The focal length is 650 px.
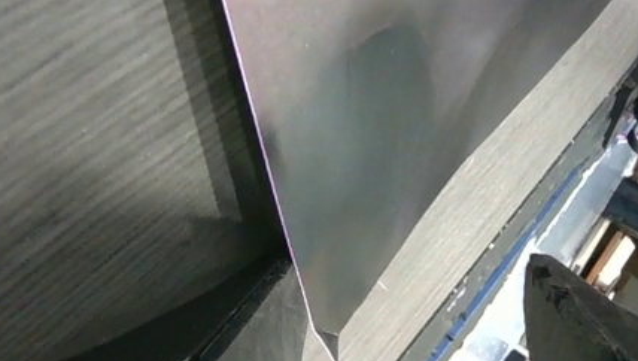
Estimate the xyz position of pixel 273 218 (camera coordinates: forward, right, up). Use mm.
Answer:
(139, -9, -8)

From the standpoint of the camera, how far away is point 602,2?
0.266 meters

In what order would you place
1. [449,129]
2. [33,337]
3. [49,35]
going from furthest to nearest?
1. [449,129]
2. [33,337]
3. [49,35]

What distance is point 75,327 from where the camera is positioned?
10.7 centimetres

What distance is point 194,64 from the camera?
0.096m

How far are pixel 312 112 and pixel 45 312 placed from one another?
5.4cm

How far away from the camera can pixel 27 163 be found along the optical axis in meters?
0.084

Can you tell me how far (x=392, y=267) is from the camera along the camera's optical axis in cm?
22.7

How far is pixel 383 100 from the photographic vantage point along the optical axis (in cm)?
14.4

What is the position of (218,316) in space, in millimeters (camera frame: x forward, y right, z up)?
(101, -15, -21)

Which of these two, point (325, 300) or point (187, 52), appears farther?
point (325, 300)

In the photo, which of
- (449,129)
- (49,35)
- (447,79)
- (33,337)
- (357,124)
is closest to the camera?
(49,35)

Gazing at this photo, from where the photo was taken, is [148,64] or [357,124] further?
[357,124]

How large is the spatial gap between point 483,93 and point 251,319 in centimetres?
12.4

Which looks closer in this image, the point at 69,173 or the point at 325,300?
the point at 69,173

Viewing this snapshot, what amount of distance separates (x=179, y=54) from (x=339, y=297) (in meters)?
0.113

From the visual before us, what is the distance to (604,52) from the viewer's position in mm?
334

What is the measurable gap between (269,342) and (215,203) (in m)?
0.026

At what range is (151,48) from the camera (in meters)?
0.088

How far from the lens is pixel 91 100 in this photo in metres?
0.085

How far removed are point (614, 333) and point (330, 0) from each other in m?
0.069

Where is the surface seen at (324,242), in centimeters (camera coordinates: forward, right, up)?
(15.9, 0.2, -1.5)

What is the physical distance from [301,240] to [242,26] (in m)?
0.065
